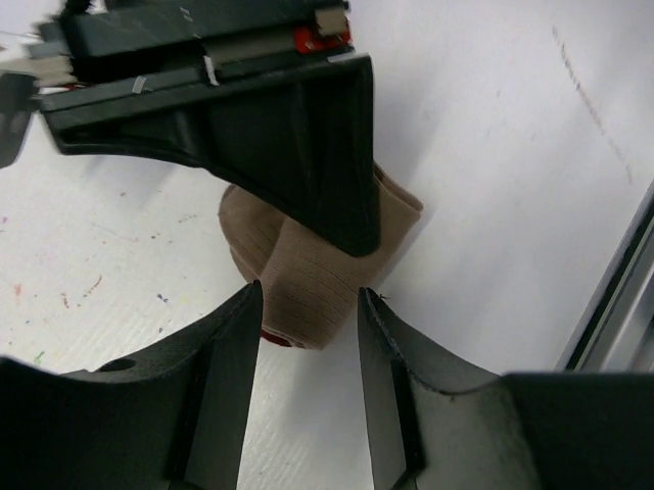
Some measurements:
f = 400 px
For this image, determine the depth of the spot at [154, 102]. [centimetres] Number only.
11.7
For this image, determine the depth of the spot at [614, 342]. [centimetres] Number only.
18.7
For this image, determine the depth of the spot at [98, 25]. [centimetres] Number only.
10.8
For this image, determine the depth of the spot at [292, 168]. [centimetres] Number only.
14.7
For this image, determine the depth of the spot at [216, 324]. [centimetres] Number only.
10.2
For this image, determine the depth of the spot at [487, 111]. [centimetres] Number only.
21.9
